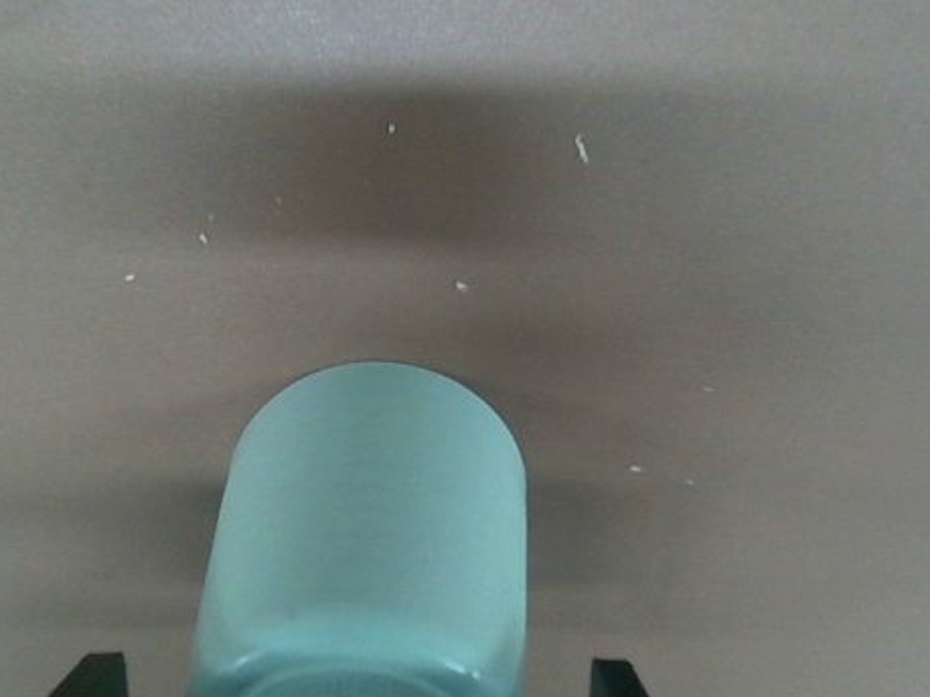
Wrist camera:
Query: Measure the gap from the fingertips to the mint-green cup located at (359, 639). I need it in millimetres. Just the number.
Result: 53
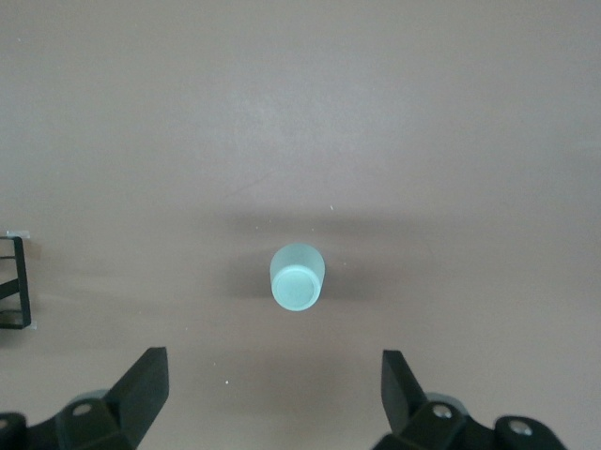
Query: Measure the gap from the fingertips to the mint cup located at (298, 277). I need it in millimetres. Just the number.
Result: 256
